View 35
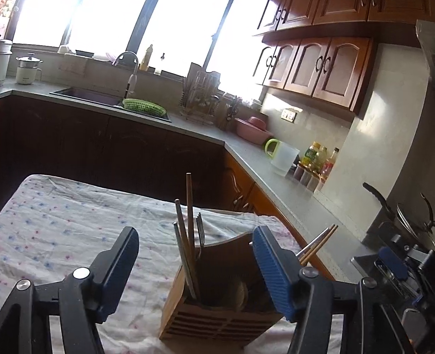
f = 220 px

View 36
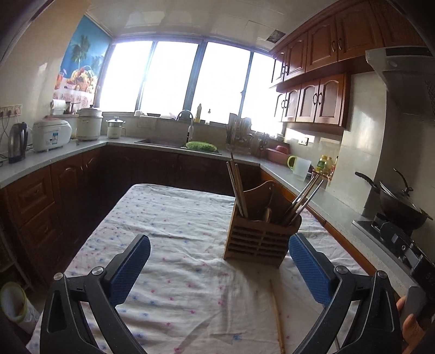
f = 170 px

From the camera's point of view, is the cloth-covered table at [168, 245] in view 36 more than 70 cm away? no
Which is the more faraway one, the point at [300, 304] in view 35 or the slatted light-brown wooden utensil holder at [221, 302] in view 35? slatted light-brown wooden utensil holder at [221, 302] in view 35
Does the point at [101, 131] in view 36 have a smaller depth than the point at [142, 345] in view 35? no
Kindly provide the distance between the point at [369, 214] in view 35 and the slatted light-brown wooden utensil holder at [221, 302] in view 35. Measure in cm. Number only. 81.2
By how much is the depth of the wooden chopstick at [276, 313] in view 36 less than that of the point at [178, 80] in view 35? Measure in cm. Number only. 125.5
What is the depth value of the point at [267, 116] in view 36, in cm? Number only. 191.1
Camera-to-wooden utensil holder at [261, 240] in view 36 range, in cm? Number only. 34.8
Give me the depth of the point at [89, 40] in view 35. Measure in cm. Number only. 120.3
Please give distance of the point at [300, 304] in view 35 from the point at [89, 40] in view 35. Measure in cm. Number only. 185.7
